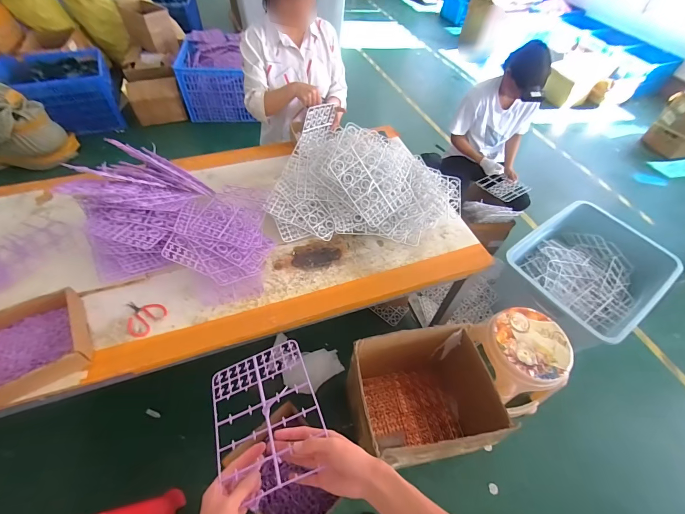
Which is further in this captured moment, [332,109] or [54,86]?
[54,86]

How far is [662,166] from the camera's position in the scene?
2.038m

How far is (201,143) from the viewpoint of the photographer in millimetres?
2358

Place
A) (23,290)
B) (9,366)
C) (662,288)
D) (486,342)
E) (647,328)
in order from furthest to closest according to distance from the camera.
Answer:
(647,328)
(662,288)
(486,342)
(23,290)
(9,366)

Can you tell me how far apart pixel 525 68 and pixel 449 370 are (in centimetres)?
122.6

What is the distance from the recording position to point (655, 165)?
204.3cm

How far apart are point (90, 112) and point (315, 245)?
1.913m

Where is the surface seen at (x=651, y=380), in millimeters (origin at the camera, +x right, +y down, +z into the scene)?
(1281, 511, 1358)

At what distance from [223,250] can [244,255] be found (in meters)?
0.055

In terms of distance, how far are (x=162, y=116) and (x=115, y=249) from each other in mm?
1762

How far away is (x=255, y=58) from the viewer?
119.7 centimetres

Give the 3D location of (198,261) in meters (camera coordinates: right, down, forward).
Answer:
(-0.367, 0.011, 0.832)

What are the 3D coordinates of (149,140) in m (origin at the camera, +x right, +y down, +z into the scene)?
(-1.315, -0.796, 2.229)

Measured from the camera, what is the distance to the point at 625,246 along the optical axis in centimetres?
138.6

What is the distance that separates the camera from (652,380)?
4.458 feet

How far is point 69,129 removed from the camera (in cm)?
193.1

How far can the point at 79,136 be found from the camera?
6.463ft

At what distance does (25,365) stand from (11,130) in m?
1.699

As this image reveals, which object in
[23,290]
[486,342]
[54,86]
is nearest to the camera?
[23,290]

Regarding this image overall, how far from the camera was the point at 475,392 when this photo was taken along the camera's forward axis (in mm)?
1072

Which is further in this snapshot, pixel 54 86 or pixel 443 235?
pixel 54 86

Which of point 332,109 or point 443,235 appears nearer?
point 443,235

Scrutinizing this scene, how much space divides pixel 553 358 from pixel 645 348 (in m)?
0.739
